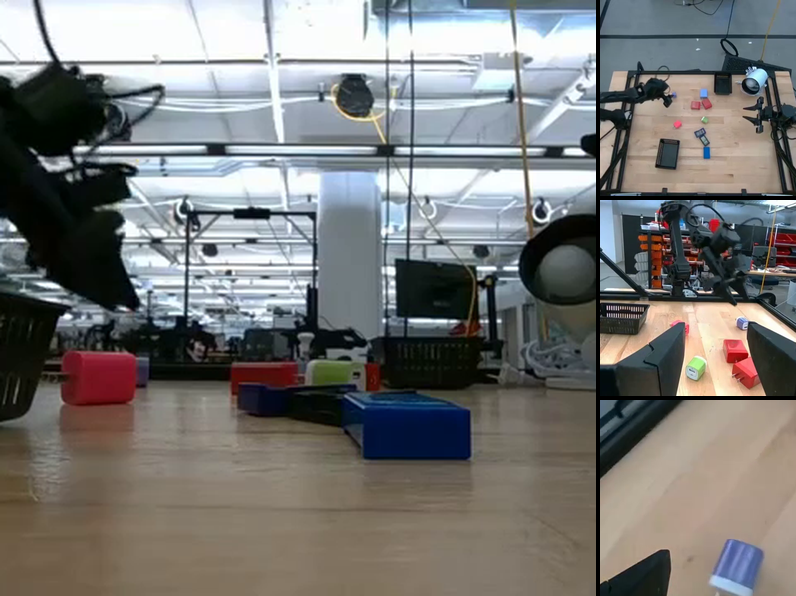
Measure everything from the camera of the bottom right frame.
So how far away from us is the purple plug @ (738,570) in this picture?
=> 156 mm
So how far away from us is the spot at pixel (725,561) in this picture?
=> 160 mm
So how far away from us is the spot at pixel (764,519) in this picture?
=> 198 mm
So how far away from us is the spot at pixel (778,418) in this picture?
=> 251 mm
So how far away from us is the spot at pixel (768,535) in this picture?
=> 191 mm
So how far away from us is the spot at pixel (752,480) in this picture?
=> 219 mm
